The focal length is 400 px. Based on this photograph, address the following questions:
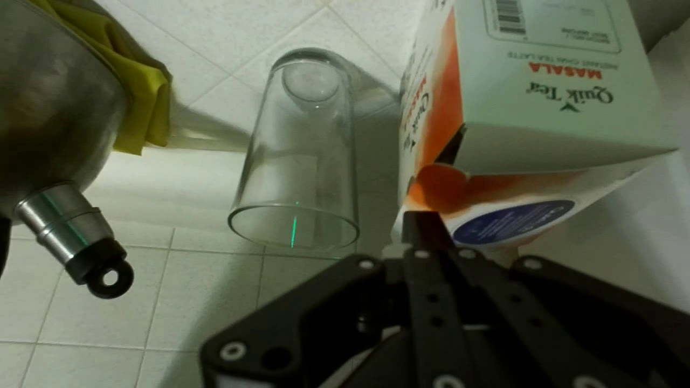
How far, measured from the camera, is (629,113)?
0.16m

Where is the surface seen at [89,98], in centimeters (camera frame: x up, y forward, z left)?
(6.8, 27.8, 18.1)

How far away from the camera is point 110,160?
0.45m

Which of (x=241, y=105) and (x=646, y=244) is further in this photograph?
(x=241, y=105)

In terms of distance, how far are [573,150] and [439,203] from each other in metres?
0.07

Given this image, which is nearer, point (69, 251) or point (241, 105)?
point (69, 251)

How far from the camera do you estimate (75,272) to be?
262 millimetres

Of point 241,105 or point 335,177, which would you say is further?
point 241,105

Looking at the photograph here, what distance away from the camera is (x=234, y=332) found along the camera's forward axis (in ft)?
0.30

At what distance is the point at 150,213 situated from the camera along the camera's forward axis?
1.548 ft

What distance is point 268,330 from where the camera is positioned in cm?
9.2

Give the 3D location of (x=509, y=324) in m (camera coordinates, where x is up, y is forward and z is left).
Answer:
(-0.029, 0.088, -0.036)

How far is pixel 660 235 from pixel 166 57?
1.208ft

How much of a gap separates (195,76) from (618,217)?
342mm

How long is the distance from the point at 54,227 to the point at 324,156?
18.2 centimetres

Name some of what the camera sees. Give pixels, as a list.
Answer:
- glass (299, 156)

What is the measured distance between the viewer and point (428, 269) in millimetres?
119

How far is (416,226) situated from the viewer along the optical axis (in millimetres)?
151
